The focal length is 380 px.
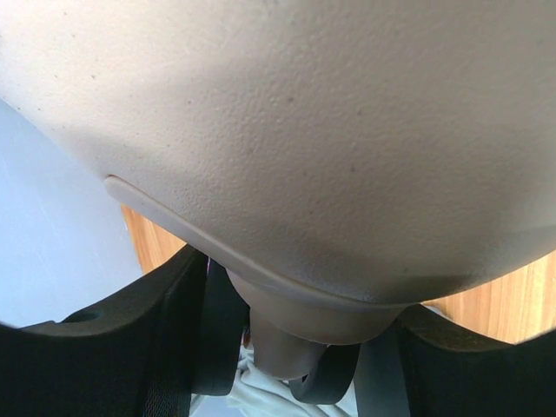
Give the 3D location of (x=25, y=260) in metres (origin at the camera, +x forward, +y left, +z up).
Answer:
(0.371, 0.248, -0.051)

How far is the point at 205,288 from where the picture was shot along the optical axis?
106 mm

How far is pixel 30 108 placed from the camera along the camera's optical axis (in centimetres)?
6.7

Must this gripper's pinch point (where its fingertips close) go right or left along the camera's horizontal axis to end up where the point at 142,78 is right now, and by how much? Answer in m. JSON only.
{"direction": "left", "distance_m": 0.022}

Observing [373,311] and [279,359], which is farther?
[279,359]

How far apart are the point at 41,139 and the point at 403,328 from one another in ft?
1.35

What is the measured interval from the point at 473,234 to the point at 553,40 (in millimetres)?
29

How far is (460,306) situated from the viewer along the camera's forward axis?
312mm

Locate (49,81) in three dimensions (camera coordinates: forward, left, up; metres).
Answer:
(0.061, 0.037, 0.020)

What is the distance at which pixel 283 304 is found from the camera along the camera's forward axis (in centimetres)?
7.9

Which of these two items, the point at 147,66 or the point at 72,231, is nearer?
the point at 147,66

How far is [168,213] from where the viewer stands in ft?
0.22

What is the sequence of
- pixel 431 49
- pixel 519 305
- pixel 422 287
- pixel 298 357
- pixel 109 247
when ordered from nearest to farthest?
pixel 431 49, pixel 422 287, pixel 298 357, pixel 519 305, pixel 109 247

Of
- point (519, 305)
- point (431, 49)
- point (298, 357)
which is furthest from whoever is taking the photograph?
point (519, 305)

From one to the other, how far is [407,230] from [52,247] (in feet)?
1.38

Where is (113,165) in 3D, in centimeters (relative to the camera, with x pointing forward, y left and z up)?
(6.7, 2.9, 0.8)

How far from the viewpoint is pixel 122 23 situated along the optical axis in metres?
0.05

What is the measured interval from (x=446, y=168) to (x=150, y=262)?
473 millimetres

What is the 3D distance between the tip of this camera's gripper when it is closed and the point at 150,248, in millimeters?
360

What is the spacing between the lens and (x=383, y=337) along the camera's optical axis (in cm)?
7.0

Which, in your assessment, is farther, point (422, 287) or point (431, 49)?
point (422, 287)

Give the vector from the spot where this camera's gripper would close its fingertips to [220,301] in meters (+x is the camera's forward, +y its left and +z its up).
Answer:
(-0.050, 0.018, -0.004)

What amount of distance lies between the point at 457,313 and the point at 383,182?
1.017 feet

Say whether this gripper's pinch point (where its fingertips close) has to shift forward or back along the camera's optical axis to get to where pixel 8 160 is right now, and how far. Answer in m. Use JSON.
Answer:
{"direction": "forward", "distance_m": 0.205}

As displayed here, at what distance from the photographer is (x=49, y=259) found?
0.39 metres

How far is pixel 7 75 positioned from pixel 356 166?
61mm

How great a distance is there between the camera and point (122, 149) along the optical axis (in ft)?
0.21
